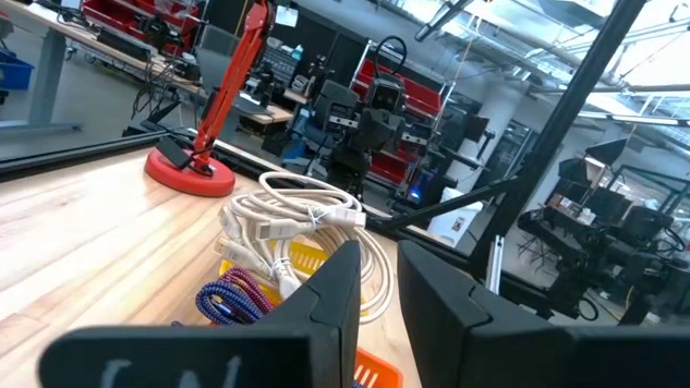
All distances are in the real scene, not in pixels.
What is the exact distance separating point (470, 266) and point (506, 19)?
15.619 ft

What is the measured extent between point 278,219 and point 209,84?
195.3 centimetres

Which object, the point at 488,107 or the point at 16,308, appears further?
the point at 488,107

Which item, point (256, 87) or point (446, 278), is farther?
point (256, 87)

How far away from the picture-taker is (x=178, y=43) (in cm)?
274.1

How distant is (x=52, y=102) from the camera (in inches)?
102.36

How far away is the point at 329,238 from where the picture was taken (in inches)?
16.09

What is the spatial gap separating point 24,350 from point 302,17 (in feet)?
18.087

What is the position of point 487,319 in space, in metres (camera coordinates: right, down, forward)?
(0.025, 0.022, 0.060)

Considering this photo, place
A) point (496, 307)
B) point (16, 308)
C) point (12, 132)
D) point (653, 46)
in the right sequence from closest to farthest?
1. point (496, 307)
2. point (16, 308)
3. point (12, 132)
4. point (653, 46)

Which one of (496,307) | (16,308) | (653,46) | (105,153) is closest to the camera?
(496,307)

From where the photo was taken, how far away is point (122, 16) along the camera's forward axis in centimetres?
436.5

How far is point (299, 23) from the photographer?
5.085 metres

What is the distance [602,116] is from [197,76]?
16.322ft

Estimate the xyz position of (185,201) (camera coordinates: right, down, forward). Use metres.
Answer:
(-0.245, 0.011, 0.545)

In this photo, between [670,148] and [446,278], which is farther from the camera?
[670,148]

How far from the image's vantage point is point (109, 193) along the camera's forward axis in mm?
472

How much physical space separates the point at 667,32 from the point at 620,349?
569.7cm

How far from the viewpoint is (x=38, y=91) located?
2.510 meters

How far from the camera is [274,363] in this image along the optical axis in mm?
36

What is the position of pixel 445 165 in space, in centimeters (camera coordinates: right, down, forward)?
(130.2, -37.4, 457.0)

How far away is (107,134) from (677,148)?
6267 mm

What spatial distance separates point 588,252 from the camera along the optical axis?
0.772 meters
